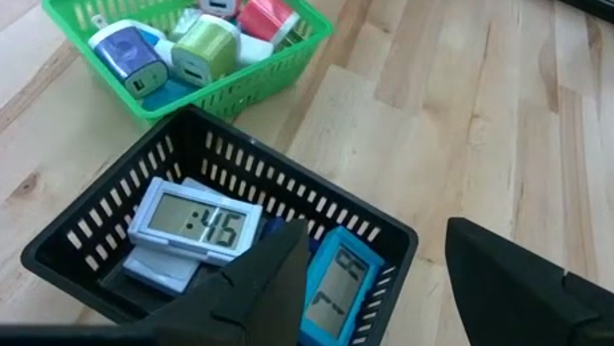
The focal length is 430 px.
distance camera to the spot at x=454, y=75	400 mm
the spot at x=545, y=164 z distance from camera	363 mm
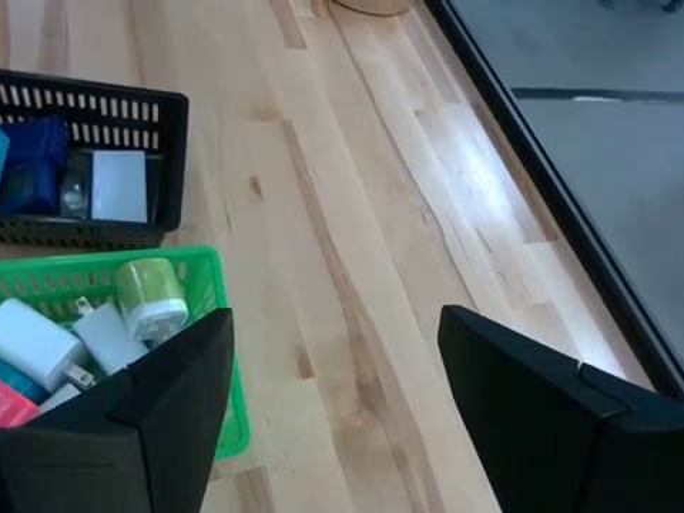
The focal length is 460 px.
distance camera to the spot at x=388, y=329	337 mm
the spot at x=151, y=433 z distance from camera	59 mm
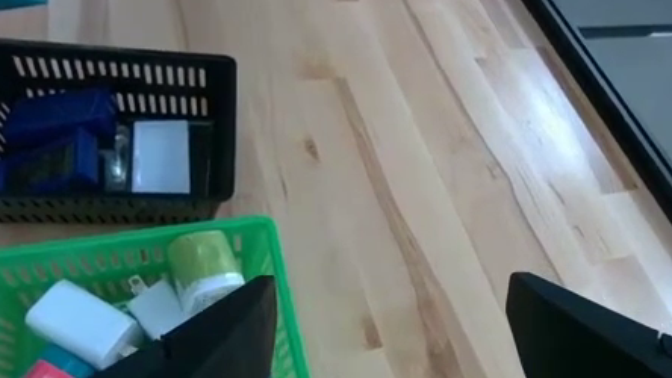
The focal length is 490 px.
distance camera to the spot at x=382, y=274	325 mm
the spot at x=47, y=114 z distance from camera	316 mm
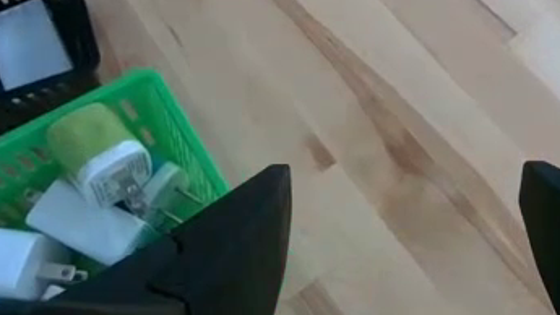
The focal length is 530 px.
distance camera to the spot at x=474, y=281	262 mm
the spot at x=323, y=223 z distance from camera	280 mm
